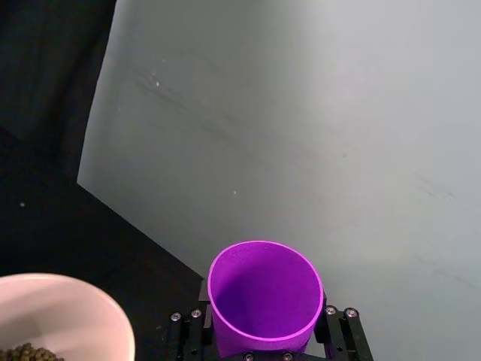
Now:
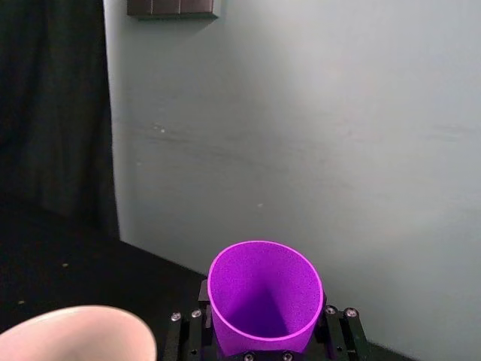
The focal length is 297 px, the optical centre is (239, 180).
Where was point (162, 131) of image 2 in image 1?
[157, 84]
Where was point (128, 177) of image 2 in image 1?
[104, 118]
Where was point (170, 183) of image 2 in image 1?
[149, 141]
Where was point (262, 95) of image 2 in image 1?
[274, 88]
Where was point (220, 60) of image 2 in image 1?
[244, 35]
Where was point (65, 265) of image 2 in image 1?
[22, 204]
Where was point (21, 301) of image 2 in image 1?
out of view
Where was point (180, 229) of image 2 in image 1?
[144, 190]
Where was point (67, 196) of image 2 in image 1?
[29, 117]
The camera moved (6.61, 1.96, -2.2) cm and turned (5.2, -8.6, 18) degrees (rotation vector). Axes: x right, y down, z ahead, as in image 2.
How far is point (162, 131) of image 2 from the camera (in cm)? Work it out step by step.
Match in image 1: (157, 84)
Lens distortion: small
Without the rotation = (157, 84) rotated by (-5.2, 8.6, -18) degrees = (184, 137)
Shift in x = 184 - 162 = 22 px
Pixels from centre = 184 - 239 = -55 px
Depth = (focal length * move right - pixels from centre * move ahead) / shift = (297 * 6.61 - (-55) * (-2.2)) / 22 = (1963.17 - 121) / 22 = 1842.17 / 22 = 83.7 cm
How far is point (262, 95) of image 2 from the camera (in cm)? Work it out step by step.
Match in image 1: (274, 88)
Lens distortion: small
Without the rotation = (274, 88) rotated by (-5.2, 8.6, -18) degrees = (292, 102)
Shift in x = 292 - 262 = 30 px
Pixels from centre = 292 - 239 = 53 px
Depth = (focal length * move right - pixels from centre * move ahead) / shift = (297 * 6.61 - 53 * (-2.2)) / 30 = (1963.17 - (-116.6)) / 30 = 2079.77 / 30 = 69.3 cm
